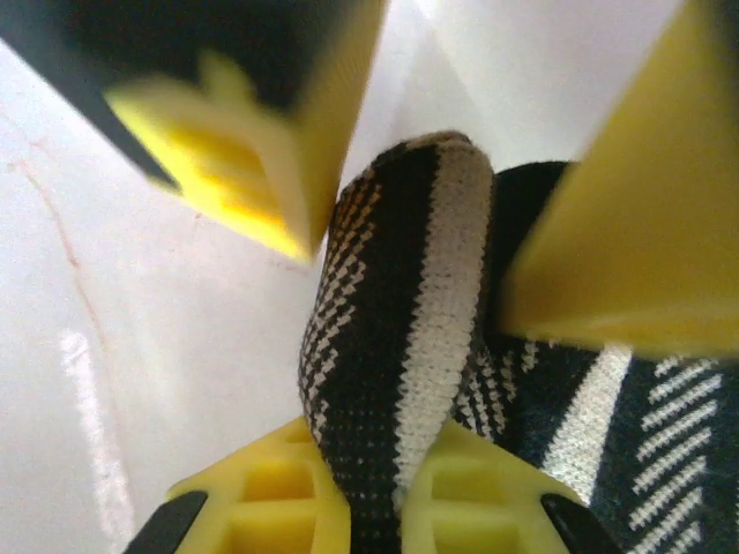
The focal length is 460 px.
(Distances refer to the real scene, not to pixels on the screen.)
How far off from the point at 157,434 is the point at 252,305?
0.038 meters

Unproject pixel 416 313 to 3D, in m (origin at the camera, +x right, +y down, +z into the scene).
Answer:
(0.007, 0.005, 0.062)

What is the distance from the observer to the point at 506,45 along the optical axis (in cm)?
15.5

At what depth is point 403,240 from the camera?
0.065 m

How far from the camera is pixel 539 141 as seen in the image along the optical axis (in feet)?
0.469

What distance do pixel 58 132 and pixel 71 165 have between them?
1.2 centimetres

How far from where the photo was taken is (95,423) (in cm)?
10.8

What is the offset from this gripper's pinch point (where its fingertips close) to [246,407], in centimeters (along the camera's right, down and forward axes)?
(-3.1, -0.1, 1.7)

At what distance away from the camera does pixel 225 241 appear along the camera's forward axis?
0.125 metres

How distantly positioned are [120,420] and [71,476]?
1.5 centimetres

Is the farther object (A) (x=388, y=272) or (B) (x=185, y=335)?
(B) (x=185, y=335)

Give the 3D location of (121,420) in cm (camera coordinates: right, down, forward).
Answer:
(-5.9, 3.5, 10.8)

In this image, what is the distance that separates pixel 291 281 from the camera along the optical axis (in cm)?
12.2

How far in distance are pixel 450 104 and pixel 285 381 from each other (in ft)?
0.326

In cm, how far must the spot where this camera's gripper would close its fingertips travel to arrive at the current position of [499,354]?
3.4

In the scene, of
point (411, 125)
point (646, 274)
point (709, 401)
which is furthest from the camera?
point (411, 125)

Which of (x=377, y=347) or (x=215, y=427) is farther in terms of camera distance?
(x=215, y=427)

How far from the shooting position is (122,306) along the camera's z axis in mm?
117

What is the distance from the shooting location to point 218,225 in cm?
12.6

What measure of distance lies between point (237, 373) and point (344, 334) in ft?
0.197

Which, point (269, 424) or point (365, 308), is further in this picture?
point (269, 424)

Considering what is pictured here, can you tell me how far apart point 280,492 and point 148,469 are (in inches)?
2.04

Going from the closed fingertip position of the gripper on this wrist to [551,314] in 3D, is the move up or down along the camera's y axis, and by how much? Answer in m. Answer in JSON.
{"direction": "up", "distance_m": 0.027}

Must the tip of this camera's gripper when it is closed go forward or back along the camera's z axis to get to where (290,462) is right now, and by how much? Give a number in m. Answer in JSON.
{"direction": "back", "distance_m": 0.022}

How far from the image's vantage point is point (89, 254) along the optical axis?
0.121m

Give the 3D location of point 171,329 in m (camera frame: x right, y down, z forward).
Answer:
(-0.050, 0.013, 0.116)

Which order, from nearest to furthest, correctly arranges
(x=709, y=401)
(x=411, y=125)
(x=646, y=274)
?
(x=646, y=274) → (x=709, y=401) → (x=411, y=125)
